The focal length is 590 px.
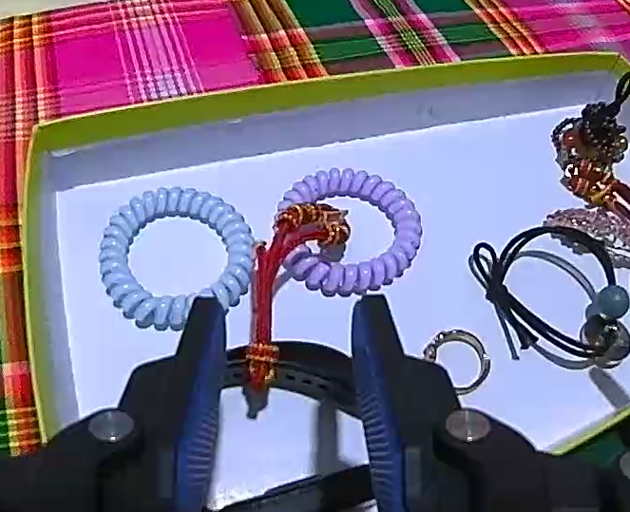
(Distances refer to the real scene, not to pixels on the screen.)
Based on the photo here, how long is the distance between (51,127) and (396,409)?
0.510 feet

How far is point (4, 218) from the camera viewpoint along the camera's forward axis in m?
0.192

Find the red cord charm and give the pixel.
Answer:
(264, 297)

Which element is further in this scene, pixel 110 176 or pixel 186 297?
pixel 110 176

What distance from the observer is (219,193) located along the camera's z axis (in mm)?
213

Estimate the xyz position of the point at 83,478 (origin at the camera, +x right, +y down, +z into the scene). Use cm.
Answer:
(-3.0, 3.1, 7.0)

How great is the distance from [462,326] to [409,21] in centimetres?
18.5

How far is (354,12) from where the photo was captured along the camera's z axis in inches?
11.70

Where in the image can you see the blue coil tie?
[176,256]

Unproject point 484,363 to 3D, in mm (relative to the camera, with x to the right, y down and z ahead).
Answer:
(56, 37, 187)

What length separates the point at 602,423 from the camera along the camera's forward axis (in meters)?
0.172

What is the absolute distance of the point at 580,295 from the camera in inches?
8.21

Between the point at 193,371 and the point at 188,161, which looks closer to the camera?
the point at 193,371

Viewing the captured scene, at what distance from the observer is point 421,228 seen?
0.696 feet

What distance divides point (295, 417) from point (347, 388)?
19 millimetres

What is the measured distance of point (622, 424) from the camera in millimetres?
180

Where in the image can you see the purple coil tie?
(356, 233)

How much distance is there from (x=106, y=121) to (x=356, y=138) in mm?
102

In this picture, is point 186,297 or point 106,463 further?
point 186,297

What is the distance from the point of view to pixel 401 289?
0.658ft
